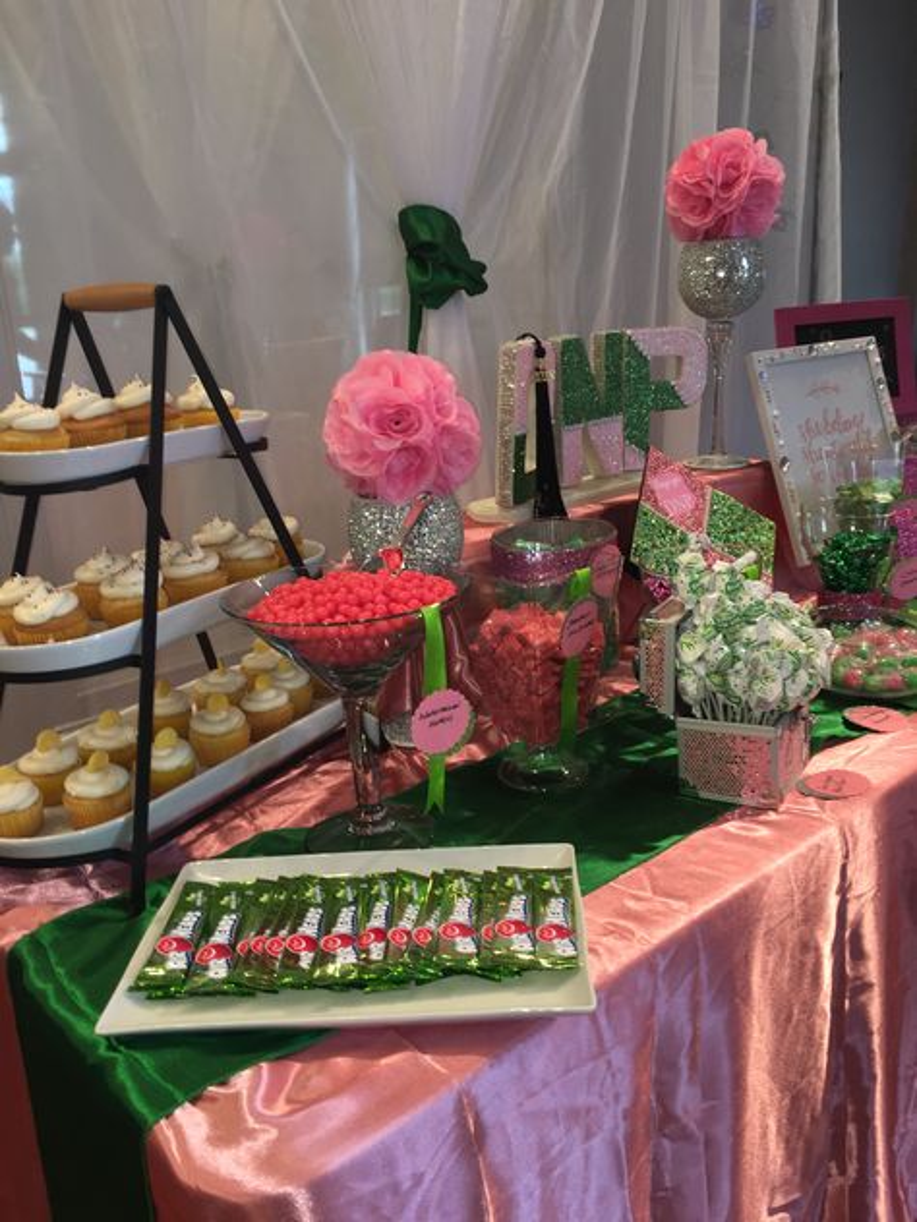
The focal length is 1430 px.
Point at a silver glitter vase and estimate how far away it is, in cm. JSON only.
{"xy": [718, 304], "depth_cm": 183.8}
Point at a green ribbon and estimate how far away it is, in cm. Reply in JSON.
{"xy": [434, 687], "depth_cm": 124.8}
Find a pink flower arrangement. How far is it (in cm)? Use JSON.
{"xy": [401, 428], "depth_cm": 139.7}
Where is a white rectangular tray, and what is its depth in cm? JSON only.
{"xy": [362, 1004], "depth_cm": 106.6}
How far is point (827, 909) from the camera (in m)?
1.269
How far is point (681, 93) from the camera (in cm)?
220.1
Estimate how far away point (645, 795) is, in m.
1.360
